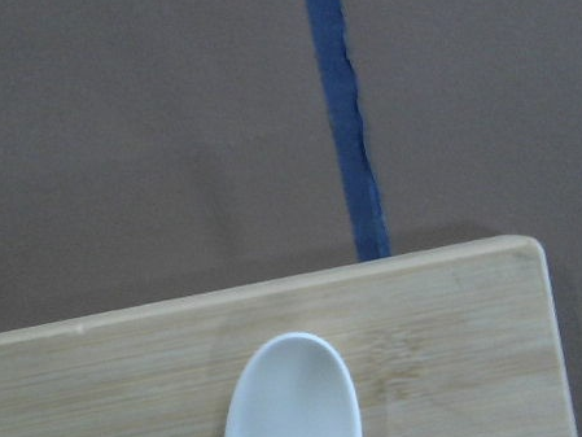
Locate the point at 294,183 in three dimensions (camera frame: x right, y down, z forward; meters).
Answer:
(0.001, -0.010, 0.169)

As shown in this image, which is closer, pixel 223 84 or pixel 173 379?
pixel 173 379

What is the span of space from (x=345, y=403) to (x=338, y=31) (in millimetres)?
100

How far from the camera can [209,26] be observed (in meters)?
0.169

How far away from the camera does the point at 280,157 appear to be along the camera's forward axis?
0.169 meters

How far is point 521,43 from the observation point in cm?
17.6

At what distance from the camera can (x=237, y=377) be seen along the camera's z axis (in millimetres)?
150

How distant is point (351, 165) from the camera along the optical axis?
0.558ft

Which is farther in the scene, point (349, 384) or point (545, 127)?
point (545, 127)

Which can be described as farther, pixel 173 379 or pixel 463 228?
pixel 463 228

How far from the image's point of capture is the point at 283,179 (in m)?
0.169

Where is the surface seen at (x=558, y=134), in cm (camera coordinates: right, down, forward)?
(7.4, -2.3, 17.5)

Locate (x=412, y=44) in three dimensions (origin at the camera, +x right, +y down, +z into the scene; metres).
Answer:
(0.033, -0.048, 0.173)

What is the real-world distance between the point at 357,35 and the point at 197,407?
10.9 cm

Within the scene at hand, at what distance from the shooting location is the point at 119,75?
16.7cm

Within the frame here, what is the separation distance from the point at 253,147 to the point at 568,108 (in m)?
0.088

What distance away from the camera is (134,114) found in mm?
166

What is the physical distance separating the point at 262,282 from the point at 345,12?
0.078 meters

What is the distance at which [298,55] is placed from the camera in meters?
0.171

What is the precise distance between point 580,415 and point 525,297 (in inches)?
1.80
